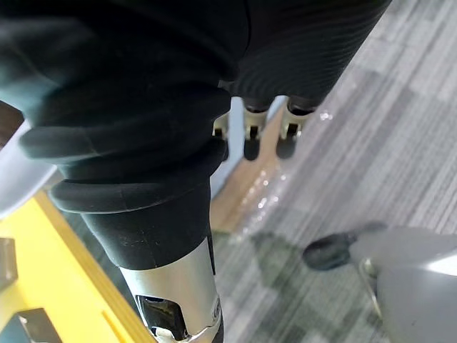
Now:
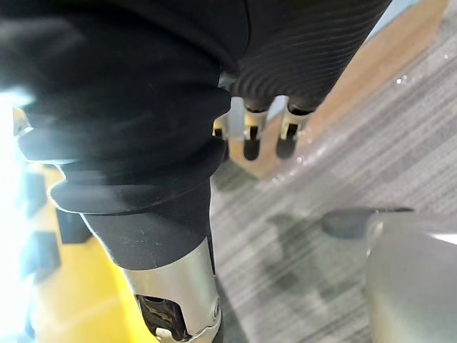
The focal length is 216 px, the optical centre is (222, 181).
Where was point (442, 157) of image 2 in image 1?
[379, 169]
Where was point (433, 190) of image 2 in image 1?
[385, 200]
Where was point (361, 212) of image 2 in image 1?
[337, 238]
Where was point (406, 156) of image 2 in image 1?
[351, 176]
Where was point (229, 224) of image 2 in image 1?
hidden
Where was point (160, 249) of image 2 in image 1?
on the gripper
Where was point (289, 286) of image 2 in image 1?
[297, 341]
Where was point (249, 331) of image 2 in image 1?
out of view
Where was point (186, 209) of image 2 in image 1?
on the gripper
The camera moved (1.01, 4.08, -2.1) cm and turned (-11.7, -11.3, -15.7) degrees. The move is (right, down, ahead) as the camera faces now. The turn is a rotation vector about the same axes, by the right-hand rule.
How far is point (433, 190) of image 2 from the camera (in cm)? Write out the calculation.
Same point in image 1: (385, 200)
Lens distortion: small
Corrected for the turn = (385, 200) rotated by (11.7, 11.3, 15.7) degrees = (452, 213)
Disparity in y = 213 - 190 = 23 px
Pixels from centre = 213 - 181 = 32 px
Depth = (focal length · move down - pixels from centre · move ahead) / disparity = (216 · 4.08 - 32 · (-2.1)) / 23 = (881.28 - (-67.2)) / 23 = 948.48 / 23 = 41.2 cm
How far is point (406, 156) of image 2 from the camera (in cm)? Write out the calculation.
Same point in image 1: (351, 176)
Lens distortion: small
Corrected for the turn = (351, 176) rotated by (11.7, 11.3, 15.7) degrees = (421, 175)
Disparity in y = 175 - 156 = 19 px
Pixels from centre = 175 - 181 = -6 px
Depth = (focal length · move down - pixels from centre · move ahead) / disparity = (216 · 4.08 - (-6) · (-2.1)) / 19 = (881.28 - 12.6) / 19 = 868.68 / 19 = 45.7 cm
